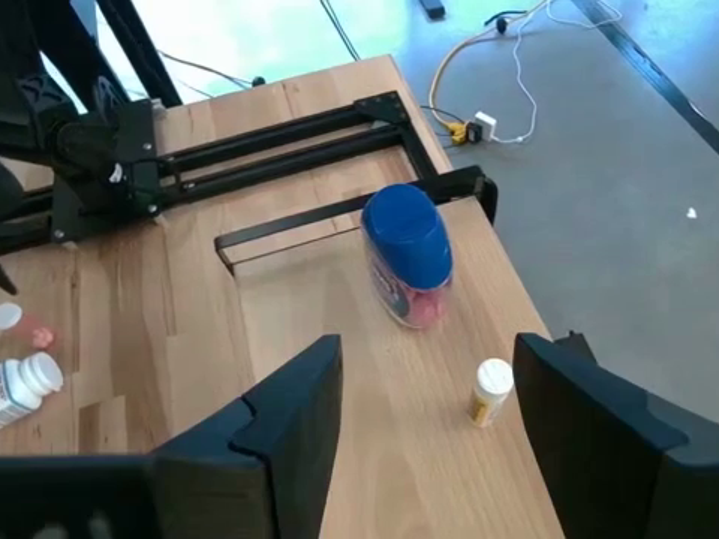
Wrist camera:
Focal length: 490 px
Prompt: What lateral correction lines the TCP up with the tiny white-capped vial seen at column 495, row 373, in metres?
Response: right 0.040 metres

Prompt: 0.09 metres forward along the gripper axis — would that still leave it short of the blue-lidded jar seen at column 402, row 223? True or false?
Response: true

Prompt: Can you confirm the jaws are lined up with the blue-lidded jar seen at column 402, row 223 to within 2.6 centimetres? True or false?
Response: true

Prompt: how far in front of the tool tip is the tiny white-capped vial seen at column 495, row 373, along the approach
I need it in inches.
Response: ~4.2 inches

